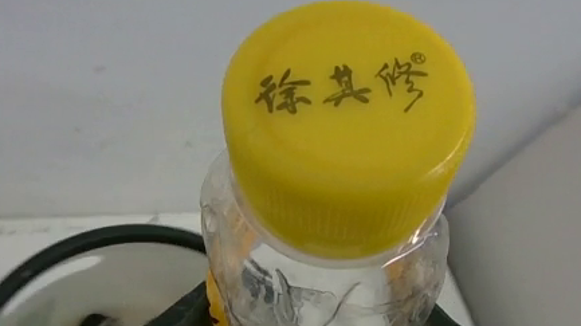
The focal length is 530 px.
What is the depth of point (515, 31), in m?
0.531
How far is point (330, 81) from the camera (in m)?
0.070
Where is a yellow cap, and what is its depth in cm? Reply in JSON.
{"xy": [348, 102], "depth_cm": 6.8}
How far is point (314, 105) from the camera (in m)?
0.068
